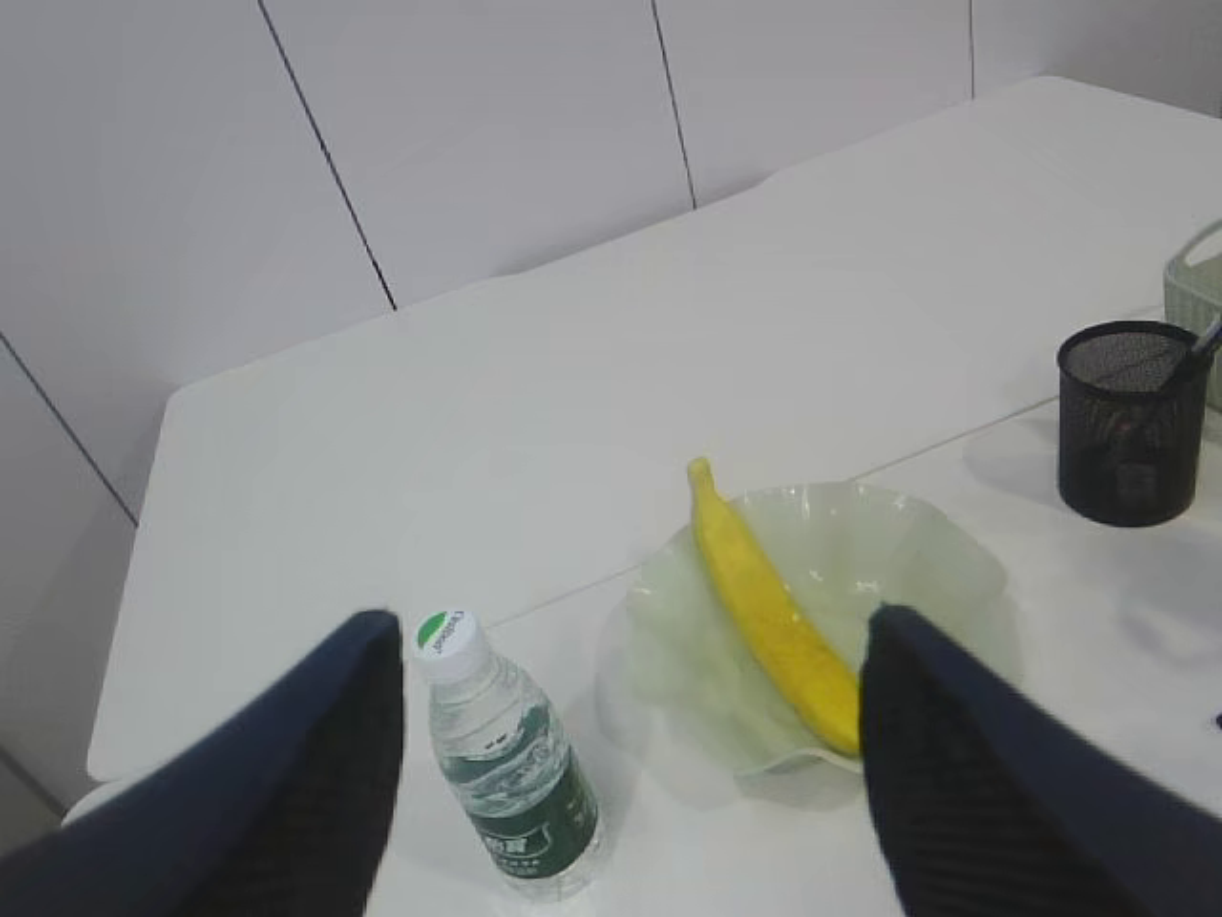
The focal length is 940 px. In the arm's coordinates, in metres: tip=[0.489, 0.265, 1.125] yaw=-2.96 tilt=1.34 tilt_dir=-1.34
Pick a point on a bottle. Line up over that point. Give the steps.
Bottle: at (503, 749)
Spot straight below the gripper: below the image
Error right in the image ~ -0.106 m
Error up in the image ~ 0.186 m
Image right, in the arm's axes = (cos(yaw), sin(yaw)) = (cos(-2.96), sin(-2.96)) = (-0.984, -0.181)
Image up, in the arm's axes = (-sin(yaw), cos(yaw)) = (0.181, -0.984)
Move = error right * image right + error up * image up = -0.106 * (-0.984, -0.181) + 0.186 * (0.181, -0.984) = (0.138, -0.164) m
Goal = tip + move = (0.489, 0.265) + (0.138, -0.164) = (0.627, 0.101) m
Length of the move = sqrt(0.138**2 + (-0.164)**2) = 0.214 m
Lined up before moving (within 0.02 m)? 0.214 >= 0.02, so no
